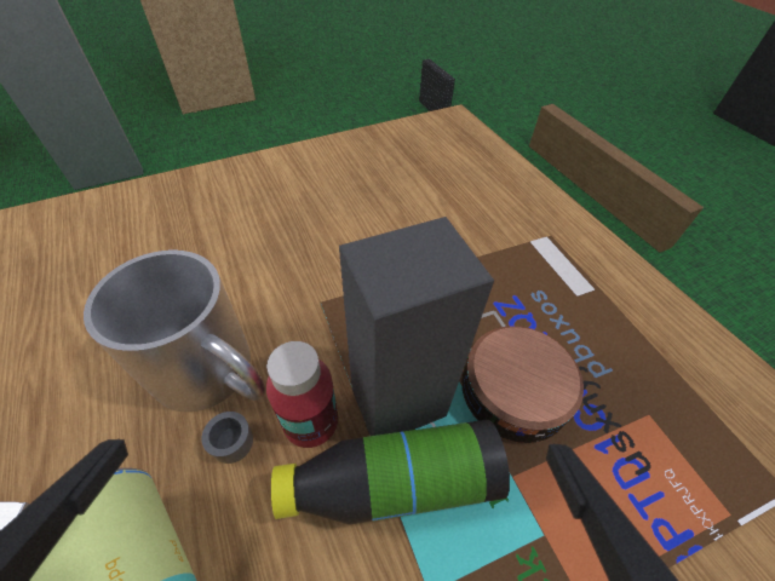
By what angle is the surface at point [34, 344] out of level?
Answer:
0°
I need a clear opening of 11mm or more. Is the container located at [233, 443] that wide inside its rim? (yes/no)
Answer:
yes
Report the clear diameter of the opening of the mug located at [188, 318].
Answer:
74mm
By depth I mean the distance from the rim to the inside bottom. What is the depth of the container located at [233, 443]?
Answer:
17mm
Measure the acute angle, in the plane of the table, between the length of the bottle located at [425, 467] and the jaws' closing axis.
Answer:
9°
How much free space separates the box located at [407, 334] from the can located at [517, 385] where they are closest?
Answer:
18mm
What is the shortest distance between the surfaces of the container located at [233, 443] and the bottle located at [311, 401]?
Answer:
21mm
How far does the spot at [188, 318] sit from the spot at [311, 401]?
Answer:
159mm
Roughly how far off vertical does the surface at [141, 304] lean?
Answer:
1°
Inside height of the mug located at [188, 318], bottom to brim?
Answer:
85mm
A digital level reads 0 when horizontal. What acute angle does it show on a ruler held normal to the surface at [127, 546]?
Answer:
49°
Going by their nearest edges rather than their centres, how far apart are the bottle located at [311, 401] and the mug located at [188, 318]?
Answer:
4mm
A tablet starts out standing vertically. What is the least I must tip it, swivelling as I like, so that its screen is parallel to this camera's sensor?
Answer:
51°
